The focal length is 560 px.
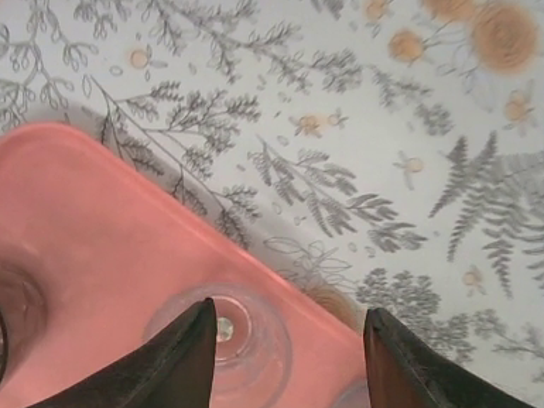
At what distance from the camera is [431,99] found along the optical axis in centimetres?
31.5

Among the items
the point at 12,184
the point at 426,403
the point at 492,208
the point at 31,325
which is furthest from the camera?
the point at 492,208

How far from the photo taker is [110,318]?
0.297 m

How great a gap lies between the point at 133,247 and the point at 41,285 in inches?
2.03

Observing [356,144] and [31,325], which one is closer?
[31,325]

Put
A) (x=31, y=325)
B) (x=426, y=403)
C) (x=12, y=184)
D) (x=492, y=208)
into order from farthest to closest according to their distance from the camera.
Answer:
(x=492, y=208) > (x=12, y=184) > (x=31, y=325) > (x=426, y=403)

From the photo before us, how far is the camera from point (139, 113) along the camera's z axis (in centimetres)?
30.3

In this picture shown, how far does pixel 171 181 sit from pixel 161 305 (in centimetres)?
6.7

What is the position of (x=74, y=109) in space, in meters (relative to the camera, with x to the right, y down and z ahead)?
(-0.104, -0.049, 0.301)

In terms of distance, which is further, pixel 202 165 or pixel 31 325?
pixel 202 165

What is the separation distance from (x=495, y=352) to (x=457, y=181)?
0.103m

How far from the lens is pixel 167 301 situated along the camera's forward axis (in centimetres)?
29.9

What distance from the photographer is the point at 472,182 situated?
316mm

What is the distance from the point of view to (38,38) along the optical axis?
0.985 feet

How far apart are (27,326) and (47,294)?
0.157ft

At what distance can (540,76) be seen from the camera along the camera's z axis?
31.9 cm

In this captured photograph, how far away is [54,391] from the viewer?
295 mm

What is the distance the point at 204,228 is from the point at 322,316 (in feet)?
0.266

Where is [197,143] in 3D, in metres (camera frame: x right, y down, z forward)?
(-0.040, -0.032, 0.305)

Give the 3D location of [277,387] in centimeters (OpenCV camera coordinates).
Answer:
(0.3, 10.2, 30.3)

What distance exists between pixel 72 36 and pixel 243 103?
0.312 feet

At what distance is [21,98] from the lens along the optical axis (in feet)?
0.981

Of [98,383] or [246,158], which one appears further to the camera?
[246,158]
